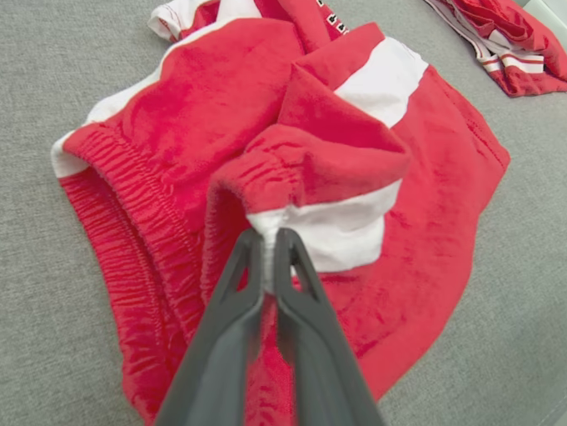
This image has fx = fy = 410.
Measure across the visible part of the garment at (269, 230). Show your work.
Physical size ≈ 18.1 cm
Endpoints: (97, 103), (428, 348)
Size in the image = sqrt((428 - 97)^2 + (348 - 103)^2) = 412 px
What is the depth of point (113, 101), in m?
0.177
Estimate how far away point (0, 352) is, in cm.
13.3
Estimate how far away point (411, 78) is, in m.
0.258
